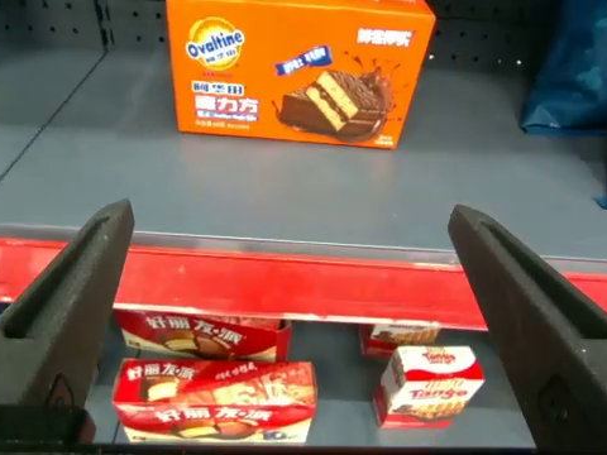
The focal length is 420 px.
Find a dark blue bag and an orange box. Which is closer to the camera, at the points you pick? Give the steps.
Dark blue bag: pixel (586, 100), depth ≈ 35.2 cm
Orange box: pixel (296, 70), depth ≈ 31.6 cm
Depths: 31.6 < 35.2
Closer to the camera: orange box
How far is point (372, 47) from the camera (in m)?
0.306
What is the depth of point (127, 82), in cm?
40.8
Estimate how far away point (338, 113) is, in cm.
33.8
